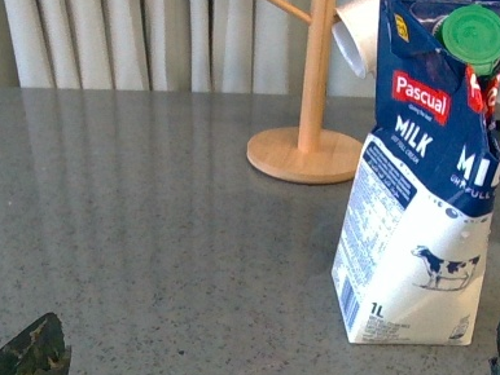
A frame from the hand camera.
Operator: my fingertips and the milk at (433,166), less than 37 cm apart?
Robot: yep
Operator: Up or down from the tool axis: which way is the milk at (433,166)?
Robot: down
